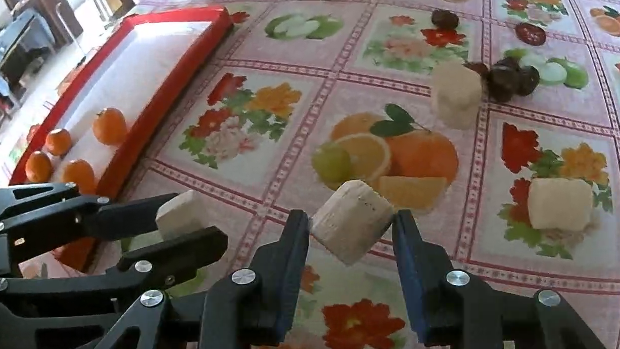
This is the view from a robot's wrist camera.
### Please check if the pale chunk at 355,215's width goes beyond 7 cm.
No.

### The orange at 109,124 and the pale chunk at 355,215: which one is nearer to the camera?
The pale chunk.

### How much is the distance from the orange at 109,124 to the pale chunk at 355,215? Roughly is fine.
About 25 cm.

